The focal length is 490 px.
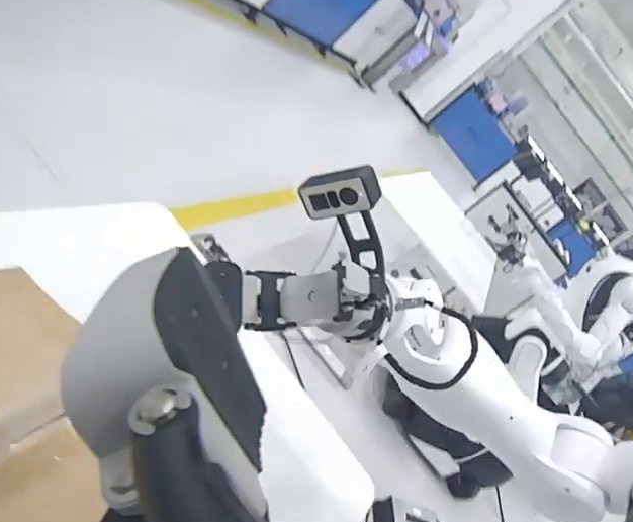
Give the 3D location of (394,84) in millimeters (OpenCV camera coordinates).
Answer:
(941, -2169, 5852)

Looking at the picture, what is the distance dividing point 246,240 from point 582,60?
6069mm

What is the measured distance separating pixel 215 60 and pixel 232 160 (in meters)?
0.886

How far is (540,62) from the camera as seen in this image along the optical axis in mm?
6154

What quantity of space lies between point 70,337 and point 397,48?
556.9cm

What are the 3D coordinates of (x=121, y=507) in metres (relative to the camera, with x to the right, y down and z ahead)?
(-0.031, 0.040, 0.086)

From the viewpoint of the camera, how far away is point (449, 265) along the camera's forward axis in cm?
167.6

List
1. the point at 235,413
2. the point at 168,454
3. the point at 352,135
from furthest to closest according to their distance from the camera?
the point at 352,135 > the point at 235,413 > the point at 168,454

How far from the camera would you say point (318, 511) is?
681 millimetres

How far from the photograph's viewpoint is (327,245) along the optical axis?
2.559m

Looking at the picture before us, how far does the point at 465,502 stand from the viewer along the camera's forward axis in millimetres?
2014

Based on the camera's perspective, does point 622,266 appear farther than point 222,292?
Yes

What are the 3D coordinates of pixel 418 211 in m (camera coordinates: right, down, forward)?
(0.387, -0.190, 1.829)

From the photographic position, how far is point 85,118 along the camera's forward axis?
1852 millimetres

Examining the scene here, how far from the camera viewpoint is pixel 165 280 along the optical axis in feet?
0.319

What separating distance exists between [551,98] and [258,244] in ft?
18.852

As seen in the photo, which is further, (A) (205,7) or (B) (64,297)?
(A) (205,7)

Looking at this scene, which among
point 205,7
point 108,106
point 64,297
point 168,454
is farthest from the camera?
point 205,7

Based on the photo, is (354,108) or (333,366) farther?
(354,108)

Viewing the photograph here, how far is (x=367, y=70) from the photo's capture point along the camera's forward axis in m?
5.402

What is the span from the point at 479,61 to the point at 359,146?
7.451 feet

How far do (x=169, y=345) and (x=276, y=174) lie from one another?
2611mm

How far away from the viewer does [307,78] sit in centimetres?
401.6
